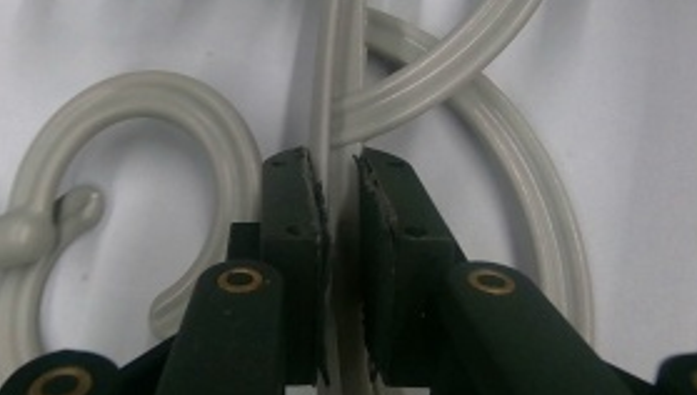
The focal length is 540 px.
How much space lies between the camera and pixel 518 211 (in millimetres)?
123

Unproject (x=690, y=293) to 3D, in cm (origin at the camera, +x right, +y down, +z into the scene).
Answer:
(6.7, 1.9, 11.6)

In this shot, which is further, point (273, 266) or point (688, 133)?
point (688, 133)

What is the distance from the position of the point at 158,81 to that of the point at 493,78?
0.077 metres

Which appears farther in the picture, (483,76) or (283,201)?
(483,76)

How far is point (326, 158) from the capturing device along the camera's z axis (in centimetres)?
9.9

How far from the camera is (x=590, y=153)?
0.124m

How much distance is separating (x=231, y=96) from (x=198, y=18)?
0.027 meters

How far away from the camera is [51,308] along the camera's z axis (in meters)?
0.135

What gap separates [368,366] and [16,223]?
9.0 centimetres

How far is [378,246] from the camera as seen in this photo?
0.082m

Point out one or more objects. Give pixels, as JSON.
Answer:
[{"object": "hanger bar", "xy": [331, 48]}]

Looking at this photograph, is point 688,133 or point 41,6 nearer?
point 688,133

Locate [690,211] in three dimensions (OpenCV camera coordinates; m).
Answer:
(0.069, 0.002, 0.119)

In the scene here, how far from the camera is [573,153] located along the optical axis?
0.125m

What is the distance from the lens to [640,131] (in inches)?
4.87

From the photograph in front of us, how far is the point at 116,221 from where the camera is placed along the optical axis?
5.39 inches

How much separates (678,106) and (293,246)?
0.095 m
